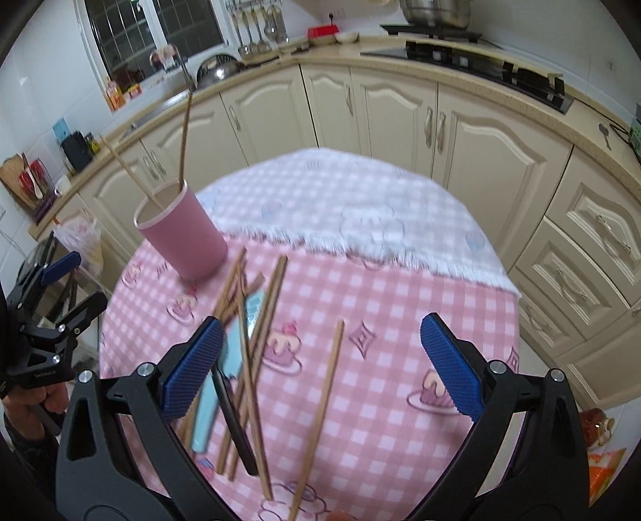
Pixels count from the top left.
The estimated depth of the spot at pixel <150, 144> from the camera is 33.9 inches.
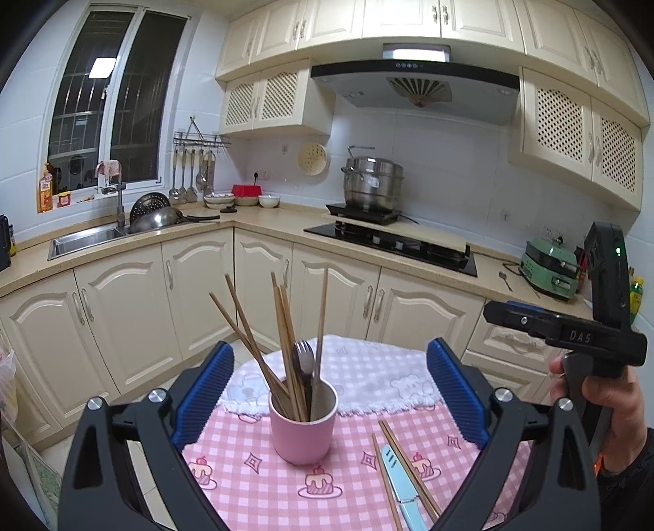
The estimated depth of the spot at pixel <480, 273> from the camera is 34.2 inches.
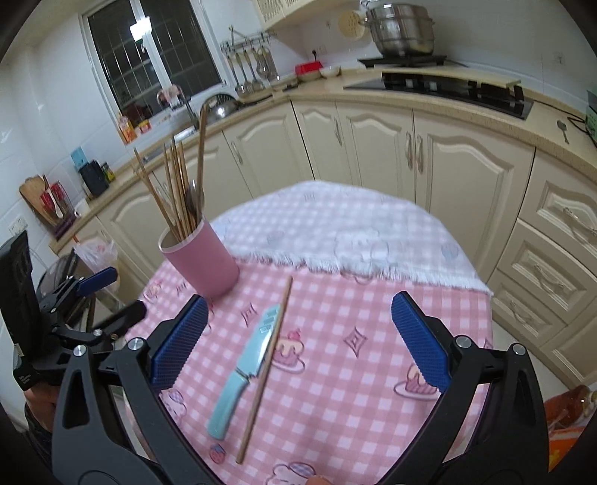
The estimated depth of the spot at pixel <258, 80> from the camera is 59.1 inches.
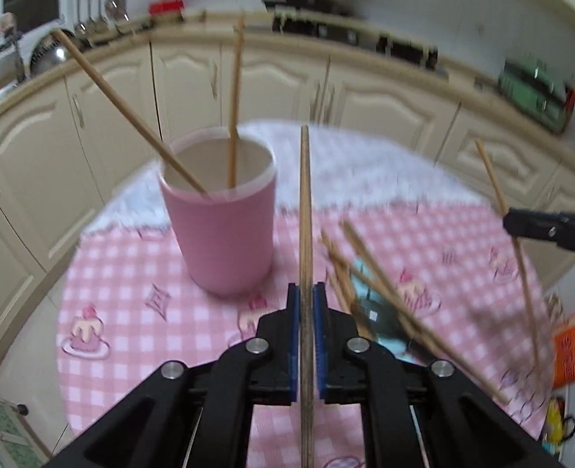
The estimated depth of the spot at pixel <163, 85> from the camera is 39.1 inches.
